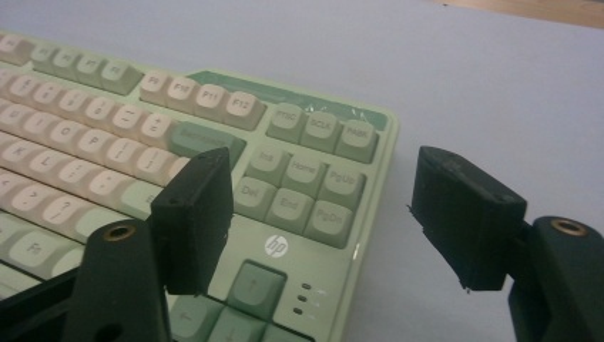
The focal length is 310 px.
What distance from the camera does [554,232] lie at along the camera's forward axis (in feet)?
0.213

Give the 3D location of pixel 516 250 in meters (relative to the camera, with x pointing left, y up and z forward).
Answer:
(-0.050, -0.018, 0.071)

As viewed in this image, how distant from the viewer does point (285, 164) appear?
15.0 centimetres

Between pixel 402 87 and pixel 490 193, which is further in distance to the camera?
pixel 402 87

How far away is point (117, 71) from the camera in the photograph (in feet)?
0.603

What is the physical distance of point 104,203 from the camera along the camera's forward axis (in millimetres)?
146

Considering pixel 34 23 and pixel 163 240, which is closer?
pixel 163 240

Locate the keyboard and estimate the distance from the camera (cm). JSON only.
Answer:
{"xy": [299, 177], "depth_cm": 14.3}

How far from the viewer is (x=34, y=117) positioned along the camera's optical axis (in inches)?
6.79

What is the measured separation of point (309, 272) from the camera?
129mm

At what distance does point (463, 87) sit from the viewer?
229mm

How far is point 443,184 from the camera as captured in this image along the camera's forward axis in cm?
8.5

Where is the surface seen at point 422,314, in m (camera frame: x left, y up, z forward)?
(-0.056, -0.067, 0.143)

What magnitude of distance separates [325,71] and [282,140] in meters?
0.104

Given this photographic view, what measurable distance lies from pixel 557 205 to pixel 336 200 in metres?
0.132

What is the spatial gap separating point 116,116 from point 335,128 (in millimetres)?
119

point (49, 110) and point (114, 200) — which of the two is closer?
point (114, 200)
